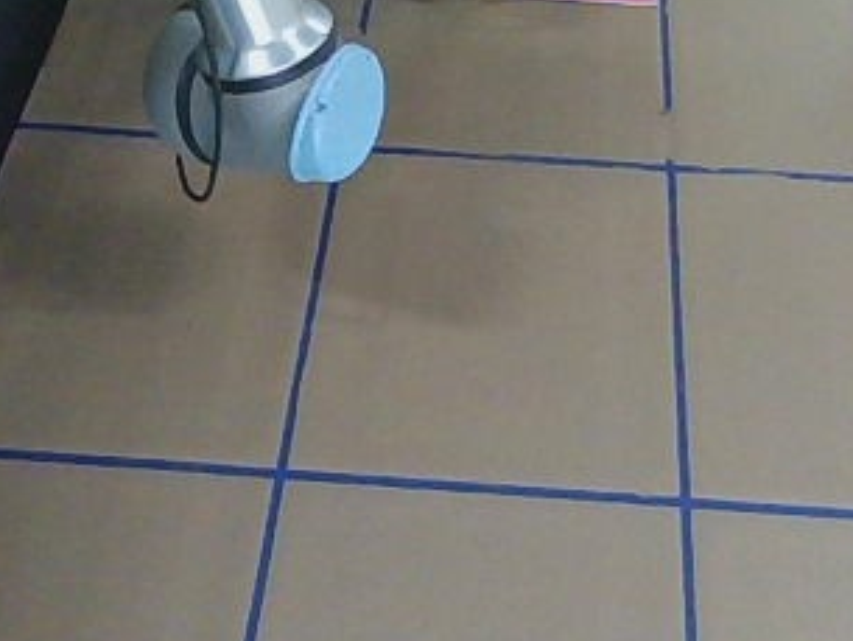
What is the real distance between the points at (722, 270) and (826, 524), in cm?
29.0
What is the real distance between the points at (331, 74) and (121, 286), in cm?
47.8
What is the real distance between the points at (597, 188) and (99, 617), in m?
0.684
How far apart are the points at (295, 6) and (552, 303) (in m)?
0.477
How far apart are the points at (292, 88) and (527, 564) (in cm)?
50.3
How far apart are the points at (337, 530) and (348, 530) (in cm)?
1.1
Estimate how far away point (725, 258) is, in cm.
116.1
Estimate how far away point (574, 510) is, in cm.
100.1
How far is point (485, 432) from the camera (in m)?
1.044
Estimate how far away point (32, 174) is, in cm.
122.4
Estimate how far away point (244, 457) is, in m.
1.029
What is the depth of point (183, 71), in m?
0.877
